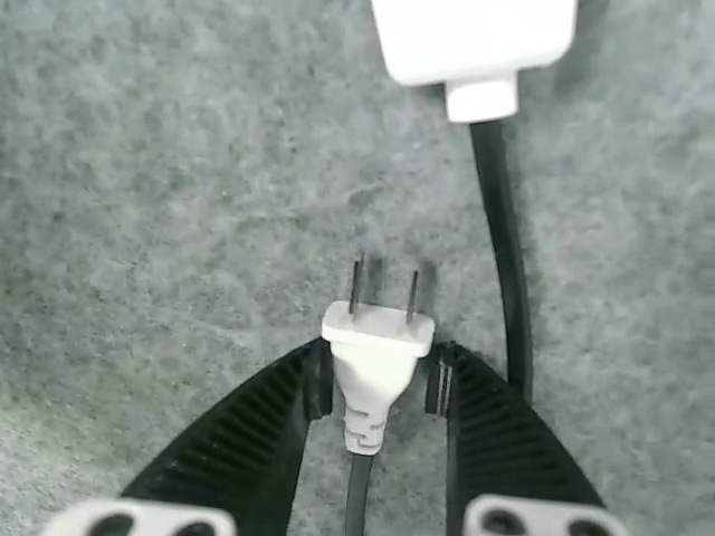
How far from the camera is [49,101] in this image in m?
0.114

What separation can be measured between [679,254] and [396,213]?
0.187 feet

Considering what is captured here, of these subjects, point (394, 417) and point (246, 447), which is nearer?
point (246, 447)

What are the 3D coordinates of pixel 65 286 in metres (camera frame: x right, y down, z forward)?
(-0.081, 0.005, 0.137)

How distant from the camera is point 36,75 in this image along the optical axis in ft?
0.369

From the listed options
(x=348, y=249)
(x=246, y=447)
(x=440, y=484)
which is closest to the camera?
(x=246, y=447)

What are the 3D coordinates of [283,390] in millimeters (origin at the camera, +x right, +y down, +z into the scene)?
(-18, 26, 106)

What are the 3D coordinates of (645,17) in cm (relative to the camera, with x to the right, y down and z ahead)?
(4.6, -4.2, 8.4)

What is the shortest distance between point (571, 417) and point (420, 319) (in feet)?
0.141

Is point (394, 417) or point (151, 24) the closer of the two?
point (151, 24)

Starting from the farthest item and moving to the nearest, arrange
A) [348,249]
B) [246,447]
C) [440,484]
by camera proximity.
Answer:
[440,484] → [348,249] → [246,447]

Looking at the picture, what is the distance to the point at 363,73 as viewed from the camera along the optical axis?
0.097 metres

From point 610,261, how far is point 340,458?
87 mm

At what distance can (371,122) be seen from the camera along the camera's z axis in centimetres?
10.1

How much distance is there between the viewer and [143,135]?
0.113 meters

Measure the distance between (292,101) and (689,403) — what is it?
109 mm

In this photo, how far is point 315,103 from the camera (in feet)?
0.332

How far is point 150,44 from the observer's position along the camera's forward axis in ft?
0.340

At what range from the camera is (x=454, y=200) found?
104 millimetres

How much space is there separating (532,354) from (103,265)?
0.109 metres

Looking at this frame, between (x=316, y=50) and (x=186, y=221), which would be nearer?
(x=316, y=50)

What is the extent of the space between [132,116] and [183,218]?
24 mm

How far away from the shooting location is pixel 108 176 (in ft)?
0.391
